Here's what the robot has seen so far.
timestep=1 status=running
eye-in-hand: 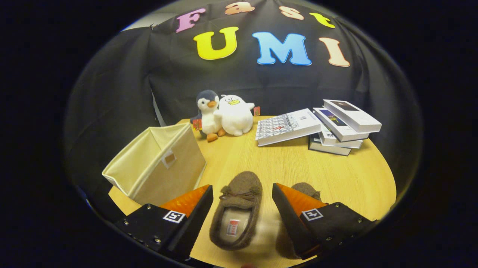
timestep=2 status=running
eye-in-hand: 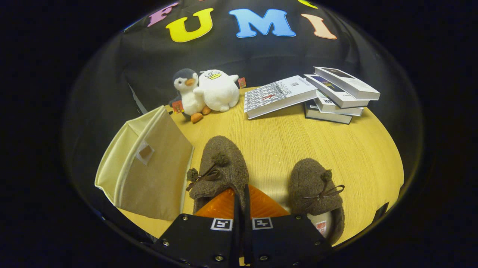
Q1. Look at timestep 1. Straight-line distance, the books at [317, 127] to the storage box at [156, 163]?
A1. about 46.0 centimetres

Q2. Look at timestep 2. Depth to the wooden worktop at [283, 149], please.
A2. about 29.0 centimetres

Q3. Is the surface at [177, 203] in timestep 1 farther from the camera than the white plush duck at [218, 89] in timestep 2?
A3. no

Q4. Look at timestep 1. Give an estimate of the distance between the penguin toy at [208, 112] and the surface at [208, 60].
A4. about 49.3 centimetres

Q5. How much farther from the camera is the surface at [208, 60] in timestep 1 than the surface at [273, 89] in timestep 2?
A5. 22.3 centimetres

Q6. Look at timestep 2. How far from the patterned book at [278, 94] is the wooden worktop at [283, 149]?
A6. about 20.5 centimetres

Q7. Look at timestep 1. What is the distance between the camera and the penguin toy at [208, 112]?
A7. about 48.3 centimetres

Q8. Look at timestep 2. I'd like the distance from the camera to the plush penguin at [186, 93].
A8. about 39.3 centimetres

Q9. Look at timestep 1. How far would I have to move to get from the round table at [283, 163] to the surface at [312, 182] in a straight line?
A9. about 11.4 centimetres

